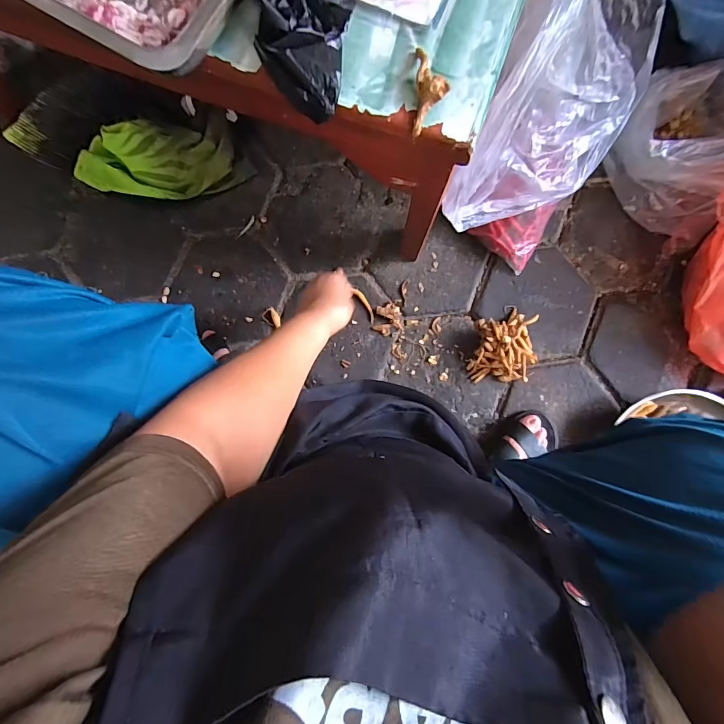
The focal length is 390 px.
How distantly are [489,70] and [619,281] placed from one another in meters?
0.497

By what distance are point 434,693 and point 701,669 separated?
200 mm

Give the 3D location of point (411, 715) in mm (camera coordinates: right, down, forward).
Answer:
(19, 134, 150)

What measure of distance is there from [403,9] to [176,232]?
51.6cm

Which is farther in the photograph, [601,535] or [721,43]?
[721,43]

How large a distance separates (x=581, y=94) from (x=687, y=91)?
296mm

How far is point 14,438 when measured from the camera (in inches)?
10.18

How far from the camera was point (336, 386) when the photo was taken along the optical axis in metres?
0.532

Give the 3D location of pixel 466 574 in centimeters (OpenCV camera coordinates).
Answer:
(5.0, 10.0, 18.6)

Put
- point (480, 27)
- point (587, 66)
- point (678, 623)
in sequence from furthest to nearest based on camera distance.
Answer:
point (587, 66) > point (480, 27) > point (678, 623)

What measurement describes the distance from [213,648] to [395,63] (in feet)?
1.416

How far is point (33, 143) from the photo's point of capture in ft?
2.280

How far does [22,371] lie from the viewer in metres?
0.262

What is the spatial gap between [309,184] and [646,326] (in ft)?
2.112

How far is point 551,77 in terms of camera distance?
1.634 ft

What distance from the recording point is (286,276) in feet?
2.267

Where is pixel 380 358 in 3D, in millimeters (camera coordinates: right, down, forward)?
(32, -6, 678)

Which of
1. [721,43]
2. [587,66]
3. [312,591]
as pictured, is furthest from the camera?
[721,43]

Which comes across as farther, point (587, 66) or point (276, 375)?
point (587, 66)

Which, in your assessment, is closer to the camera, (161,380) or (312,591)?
(312,591)

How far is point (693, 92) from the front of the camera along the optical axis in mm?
642

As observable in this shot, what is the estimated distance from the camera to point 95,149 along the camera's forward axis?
0.664 m

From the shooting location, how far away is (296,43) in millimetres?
332
